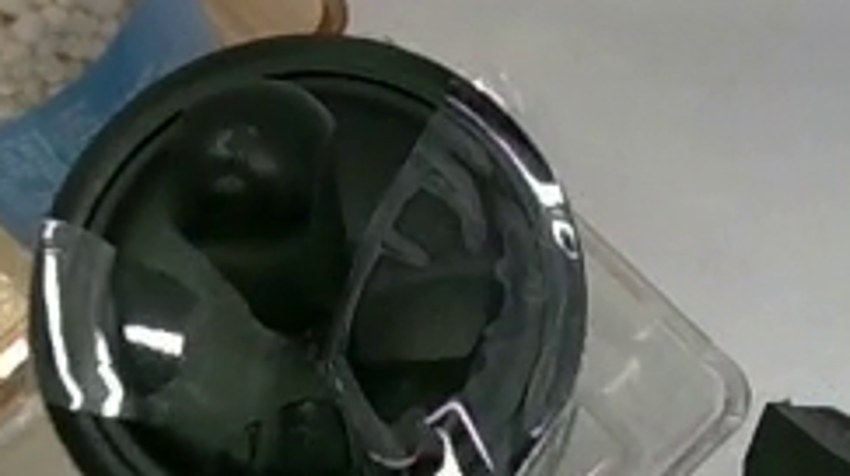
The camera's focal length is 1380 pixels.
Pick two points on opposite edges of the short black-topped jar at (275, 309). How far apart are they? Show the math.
Real size ~ 6.0 cm
Endpoints: (33, 309), (585, 309)
Size in the image = 585 - 33 = 552 px
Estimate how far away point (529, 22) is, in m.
0.280
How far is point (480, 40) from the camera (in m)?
0.280
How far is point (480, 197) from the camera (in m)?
0.148
